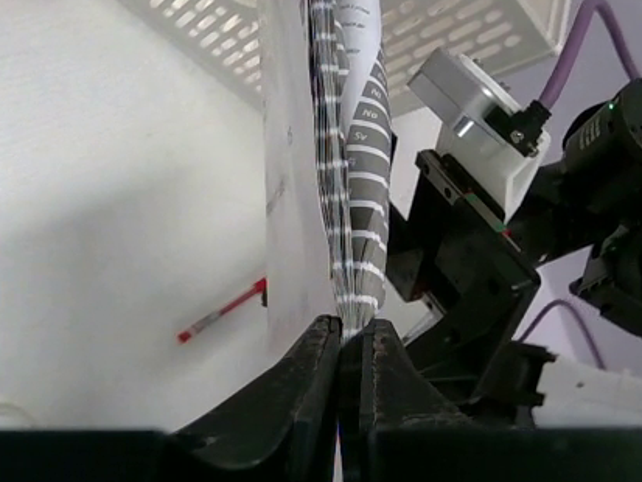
(1) From the viewpoint of this shot, is the spot at 383,330 under 90 mm away? Yes or no?
Solution: No
(2) please estimate depth for the spot at 72,111
Solution: 476 mm
(3) Which one is more distant from the lens: the spot at 406,277 or the spot at 512,176?
Solution: The spot at 406,277
(4) distance camera the spot at 493,241
Solution: 279 mm
(5) how far between the spot at 383,330 and the spot at 512,176
Solution: 175 mm
(6) Tell me the distance between the camera and the spot at 538,283.
Solution: 267 mm
